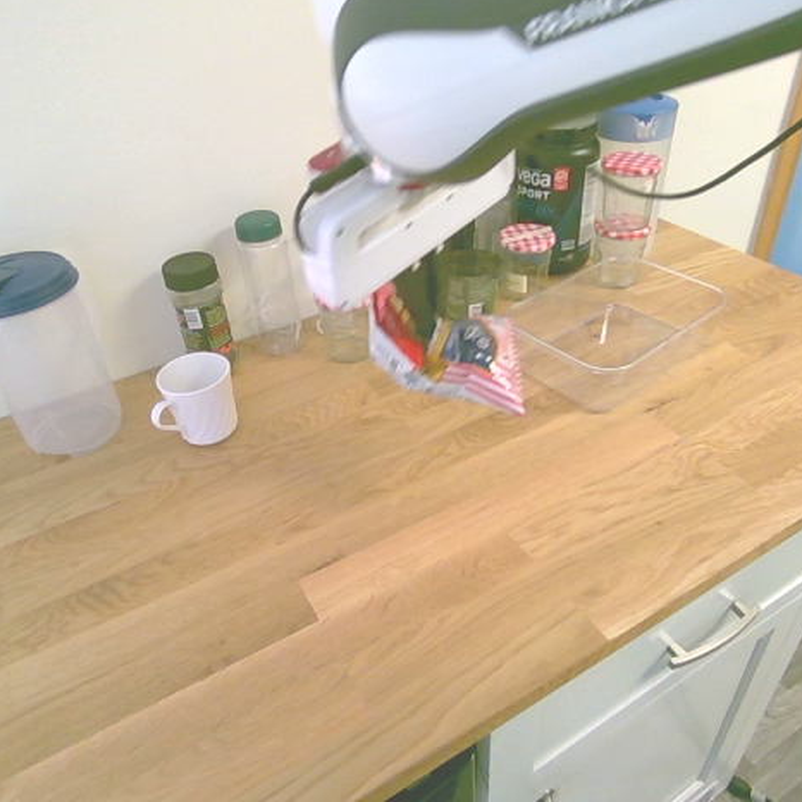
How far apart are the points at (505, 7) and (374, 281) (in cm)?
25.0
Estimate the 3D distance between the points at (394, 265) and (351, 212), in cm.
6.7
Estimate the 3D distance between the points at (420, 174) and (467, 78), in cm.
5.6
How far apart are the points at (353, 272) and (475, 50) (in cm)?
21.8
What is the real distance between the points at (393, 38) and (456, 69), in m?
0.032
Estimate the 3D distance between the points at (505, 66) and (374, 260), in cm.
22.2
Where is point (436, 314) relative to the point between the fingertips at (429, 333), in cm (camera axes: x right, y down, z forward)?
0.5, -1.4, -2.6
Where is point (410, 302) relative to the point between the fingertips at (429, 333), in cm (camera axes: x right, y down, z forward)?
-1.8, -2.4, -3.6
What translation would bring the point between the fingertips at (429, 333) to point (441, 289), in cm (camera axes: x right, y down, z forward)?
0.8, -3.4, -3.7
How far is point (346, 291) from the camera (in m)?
0.489
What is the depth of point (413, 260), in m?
0.536
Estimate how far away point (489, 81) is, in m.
0.290
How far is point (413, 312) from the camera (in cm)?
59.1
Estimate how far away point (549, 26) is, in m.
0.268
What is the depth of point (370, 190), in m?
0.467
